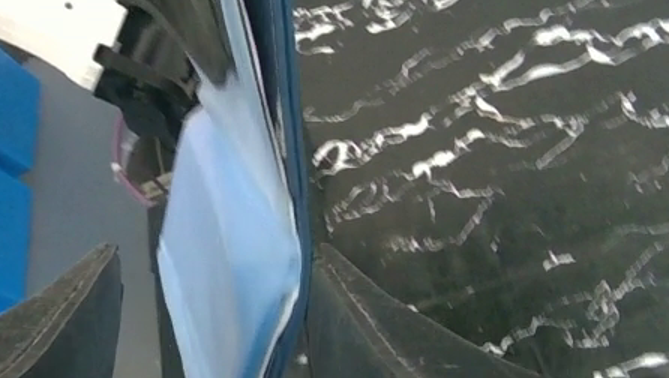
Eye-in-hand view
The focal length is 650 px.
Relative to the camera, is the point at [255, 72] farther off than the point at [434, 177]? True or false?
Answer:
False.
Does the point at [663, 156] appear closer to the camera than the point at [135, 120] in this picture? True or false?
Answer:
True.
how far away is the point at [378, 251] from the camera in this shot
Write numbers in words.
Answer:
Forty-five centimetres.
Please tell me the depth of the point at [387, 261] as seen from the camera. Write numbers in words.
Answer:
Forty-five centimetres.
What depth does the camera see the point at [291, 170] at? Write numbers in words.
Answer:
Fourteen centimetres.
